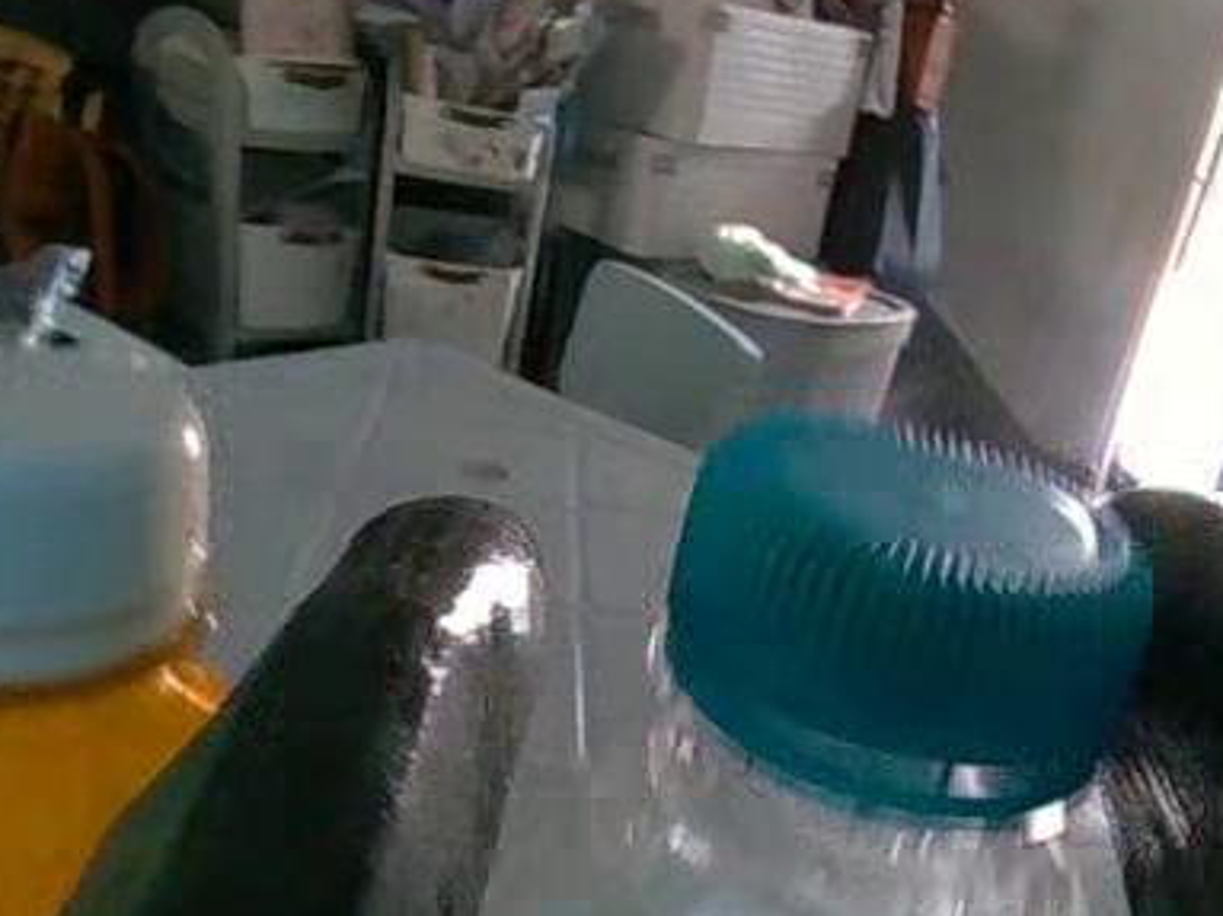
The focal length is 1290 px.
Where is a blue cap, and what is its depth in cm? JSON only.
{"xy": [905, 604], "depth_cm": 7.7}
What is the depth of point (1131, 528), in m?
0.088
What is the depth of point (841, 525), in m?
0.079
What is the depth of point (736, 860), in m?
0.096
